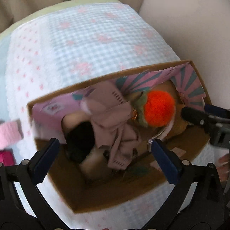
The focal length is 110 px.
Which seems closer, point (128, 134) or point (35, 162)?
point (35, 162)

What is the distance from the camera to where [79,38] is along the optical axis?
27.9 cm

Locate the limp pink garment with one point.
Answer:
(115, 127)

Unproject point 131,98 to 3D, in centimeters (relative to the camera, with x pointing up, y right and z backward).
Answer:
(3.6, 3.7, -23.5)

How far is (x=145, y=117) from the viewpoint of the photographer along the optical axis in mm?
207

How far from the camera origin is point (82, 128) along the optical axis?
0.645ft

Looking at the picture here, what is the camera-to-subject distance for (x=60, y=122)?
0.657ft

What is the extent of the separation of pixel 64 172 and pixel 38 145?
65mm

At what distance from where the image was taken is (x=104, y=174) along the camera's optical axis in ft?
0.66

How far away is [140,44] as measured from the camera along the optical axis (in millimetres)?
298

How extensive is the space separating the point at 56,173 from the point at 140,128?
18.6cm

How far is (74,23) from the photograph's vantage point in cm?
29.7

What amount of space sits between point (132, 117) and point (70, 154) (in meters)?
0.15

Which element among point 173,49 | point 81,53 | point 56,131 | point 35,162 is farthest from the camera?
point 173,49

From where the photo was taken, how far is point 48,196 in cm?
16.8

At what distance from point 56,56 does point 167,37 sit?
20.16 inches

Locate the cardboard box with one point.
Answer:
[199, 74]

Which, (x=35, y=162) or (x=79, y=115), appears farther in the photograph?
(x=79, y=115)

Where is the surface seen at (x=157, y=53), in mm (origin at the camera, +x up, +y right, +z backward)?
(198, 144, -296)
